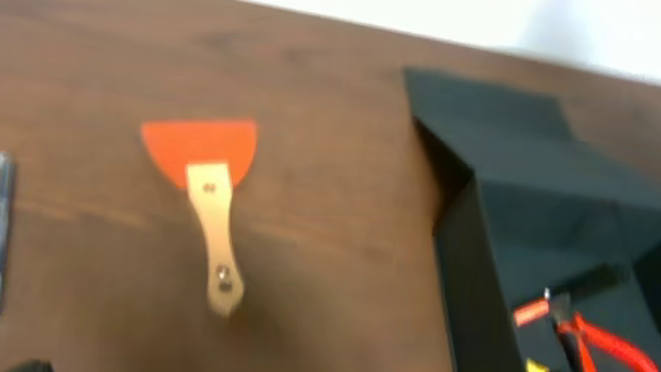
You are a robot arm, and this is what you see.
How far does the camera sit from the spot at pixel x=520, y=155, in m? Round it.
Around 0.45 metres

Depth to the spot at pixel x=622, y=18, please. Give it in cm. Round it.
Around 62 centimetres

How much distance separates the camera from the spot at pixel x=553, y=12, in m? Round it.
Around 0.61 metres

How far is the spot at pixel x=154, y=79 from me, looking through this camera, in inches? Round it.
Around 19 inches

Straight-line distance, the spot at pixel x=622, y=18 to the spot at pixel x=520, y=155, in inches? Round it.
Around 12 inches

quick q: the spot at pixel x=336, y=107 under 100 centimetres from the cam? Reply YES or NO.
YES

